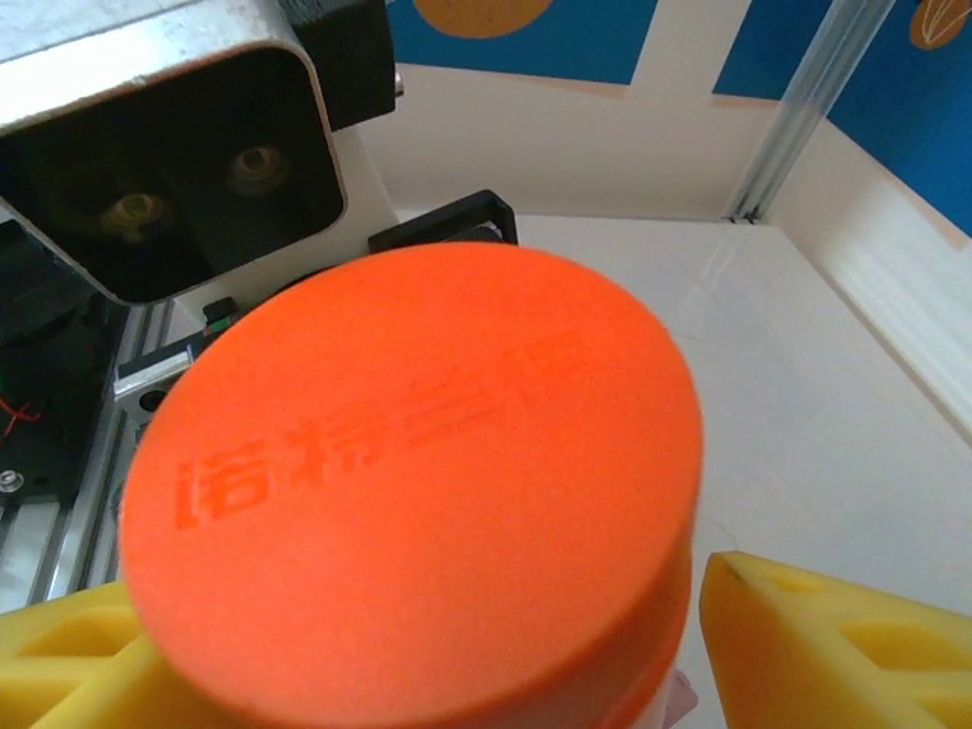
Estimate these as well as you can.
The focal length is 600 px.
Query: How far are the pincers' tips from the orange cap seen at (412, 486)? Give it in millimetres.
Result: 41 mm.
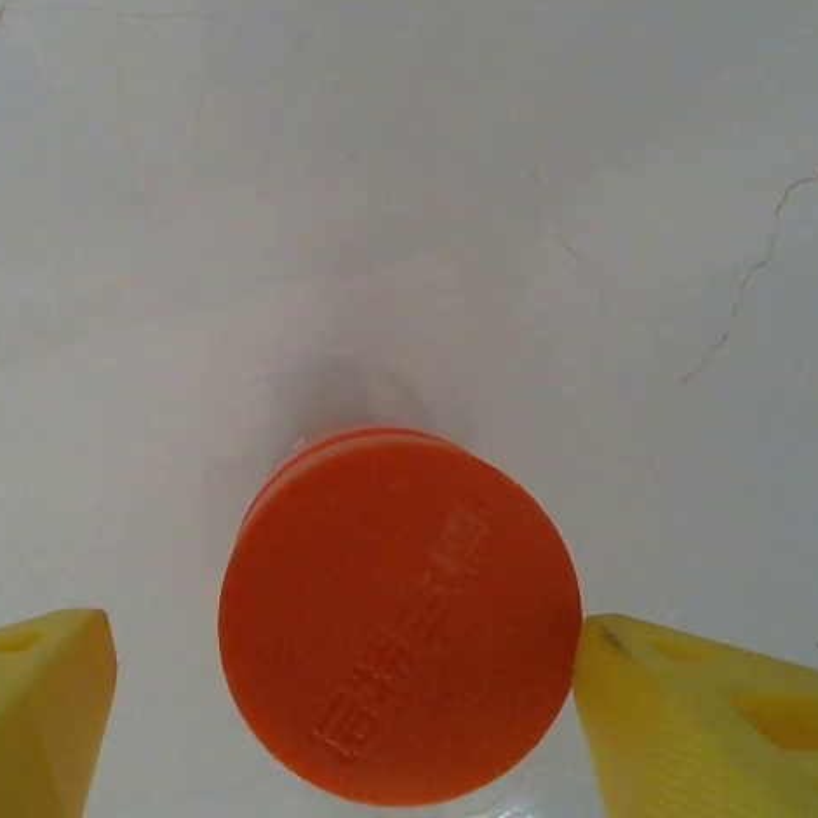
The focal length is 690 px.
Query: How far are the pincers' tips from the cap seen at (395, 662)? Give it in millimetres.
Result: 8 mm.
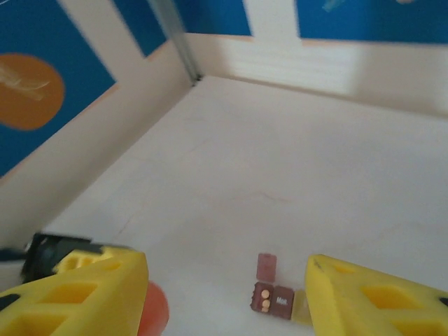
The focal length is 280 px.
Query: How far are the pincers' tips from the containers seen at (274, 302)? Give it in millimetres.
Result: 326 mm.
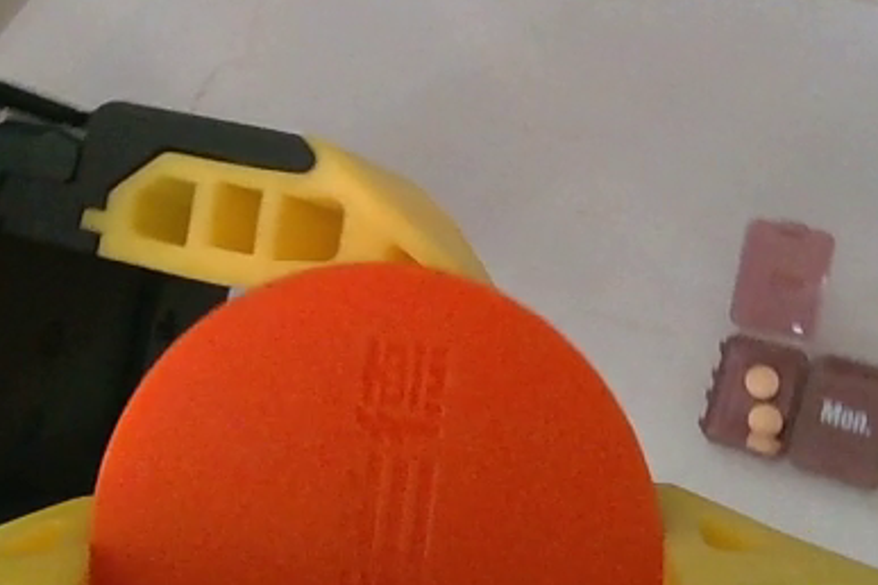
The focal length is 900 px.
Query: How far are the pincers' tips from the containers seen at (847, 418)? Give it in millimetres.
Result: 244 mm.
